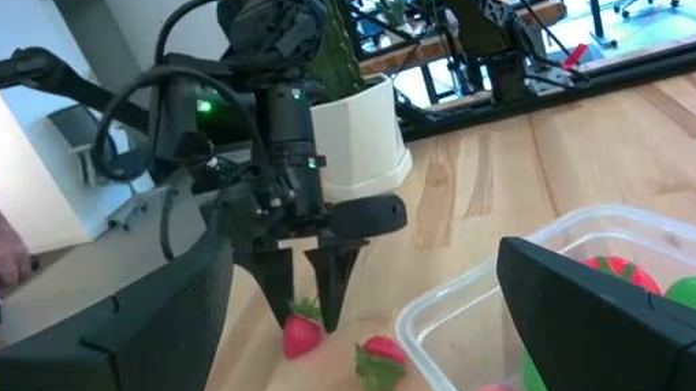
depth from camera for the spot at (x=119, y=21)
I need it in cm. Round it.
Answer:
392 centimetres
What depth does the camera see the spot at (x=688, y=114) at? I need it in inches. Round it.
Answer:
20 inches
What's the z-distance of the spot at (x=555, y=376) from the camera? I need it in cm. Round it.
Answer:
9 centimetres
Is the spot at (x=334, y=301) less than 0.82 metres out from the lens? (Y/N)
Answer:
Y
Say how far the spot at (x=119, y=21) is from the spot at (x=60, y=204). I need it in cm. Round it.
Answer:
173 centimetres
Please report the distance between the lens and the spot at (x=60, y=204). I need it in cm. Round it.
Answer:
346 centimetres
